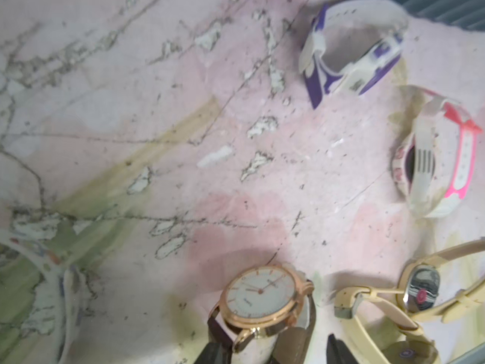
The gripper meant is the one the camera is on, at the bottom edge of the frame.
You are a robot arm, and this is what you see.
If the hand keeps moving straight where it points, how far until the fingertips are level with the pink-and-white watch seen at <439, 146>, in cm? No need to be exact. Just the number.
8
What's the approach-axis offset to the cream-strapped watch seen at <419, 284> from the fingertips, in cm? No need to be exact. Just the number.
8
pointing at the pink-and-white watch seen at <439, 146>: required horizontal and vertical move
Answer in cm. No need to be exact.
right by 9, up by 5
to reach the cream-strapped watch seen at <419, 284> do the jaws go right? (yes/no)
yes
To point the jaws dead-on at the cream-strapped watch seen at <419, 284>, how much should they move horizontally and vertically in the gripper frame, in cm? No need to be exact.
right by 10, down by 4
